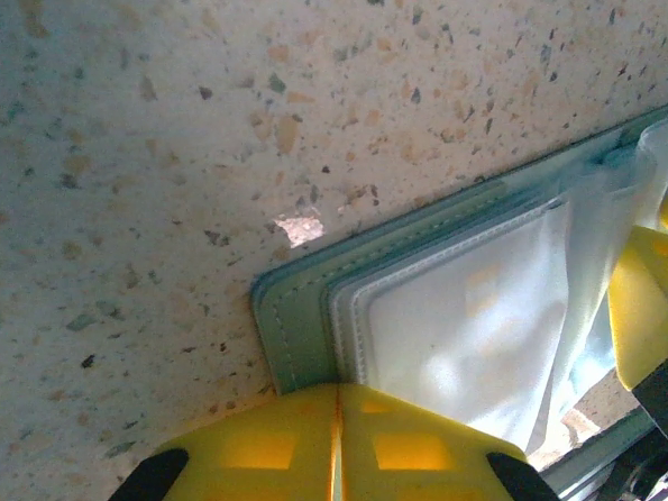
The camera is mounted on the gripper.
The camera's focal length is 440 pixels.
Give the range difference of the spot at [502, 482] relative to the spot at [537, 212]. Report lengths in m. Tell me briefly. Just about -0.040 meters.
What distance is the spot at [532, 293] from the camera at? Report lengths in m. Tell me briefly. Somewhere near 0.108 meters.
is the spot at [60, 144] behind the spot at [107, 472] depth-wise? no
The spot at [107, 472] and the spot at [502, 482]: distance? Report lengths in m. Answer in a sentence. The distance is about 0.064 meters.
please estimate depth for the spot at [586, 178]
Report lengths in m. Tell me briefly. Depth: 0.103 meters.
